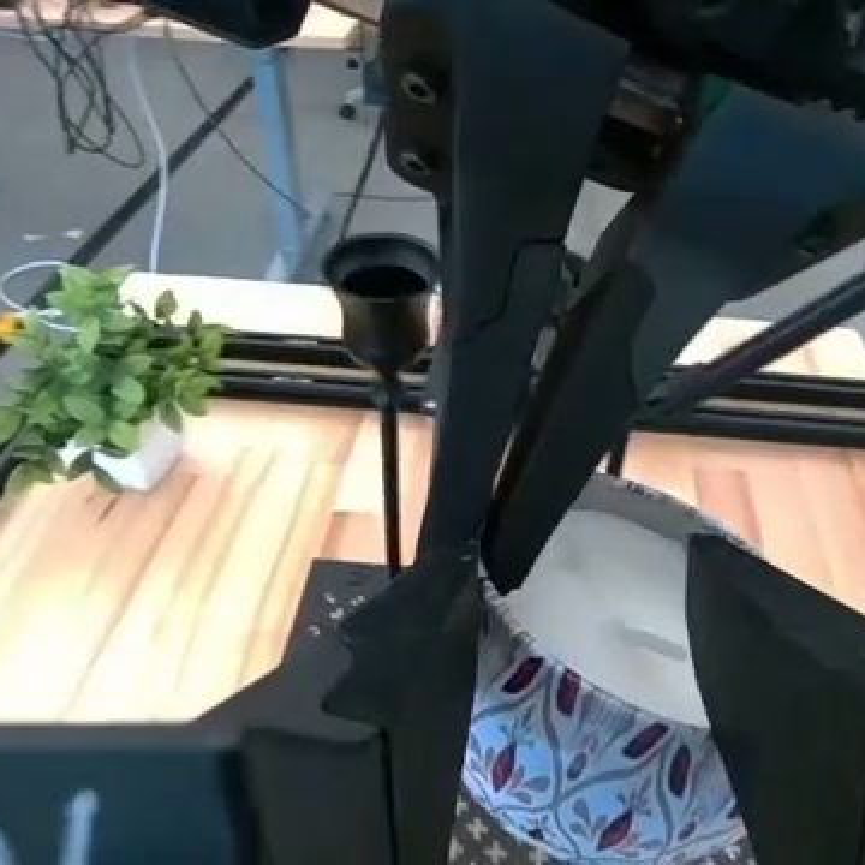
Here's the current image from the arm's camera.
Input: Wrist camera view: which way, up or down, to aim the gripper at the wide candle jar at pixel [585, 722]?
Output: Down
